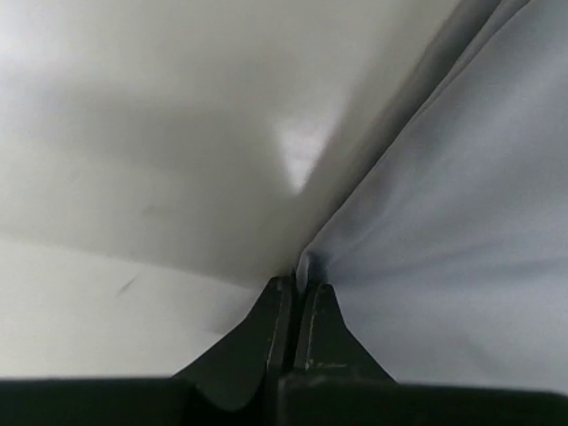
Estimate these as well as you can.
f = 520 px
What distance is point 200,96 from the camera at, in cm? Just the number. 10.9
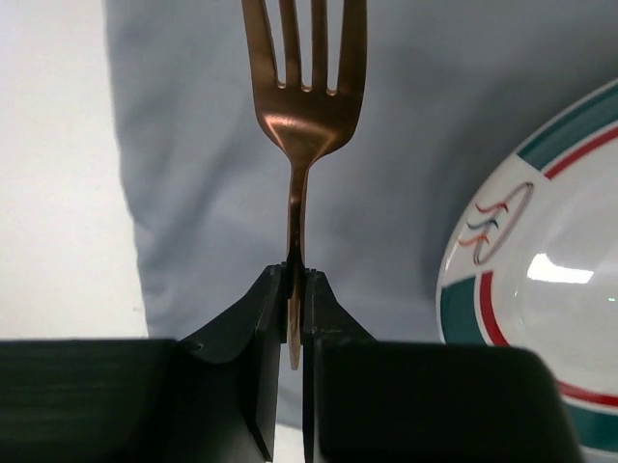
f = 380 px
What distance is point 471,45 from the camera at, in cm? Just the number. 13.5
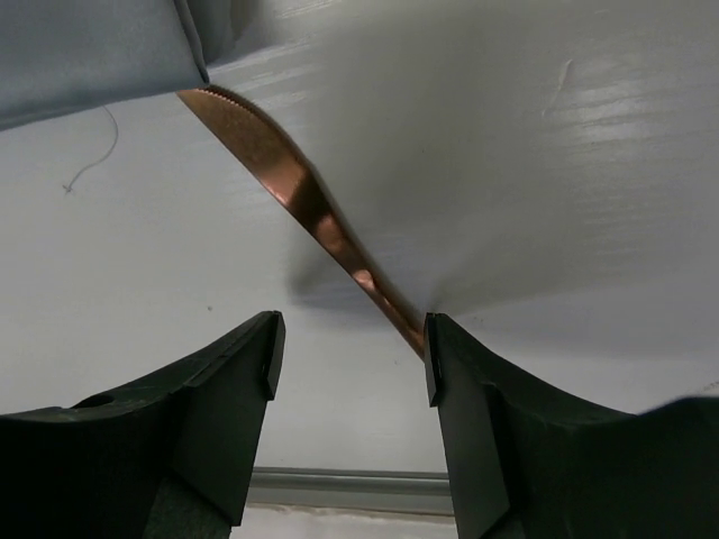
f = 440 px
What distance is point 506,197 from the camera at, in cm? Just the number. 11.9
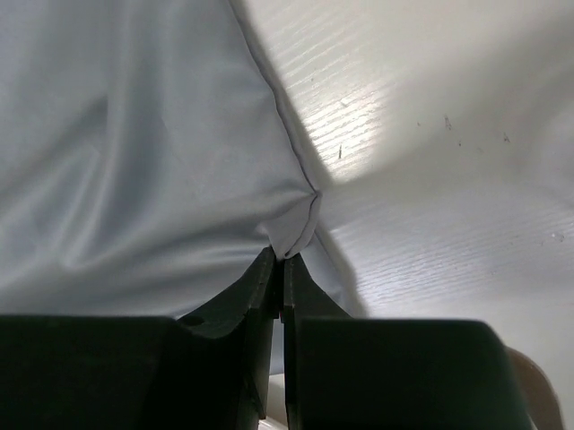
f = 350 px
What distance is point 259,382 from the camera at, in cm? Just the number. 7.9
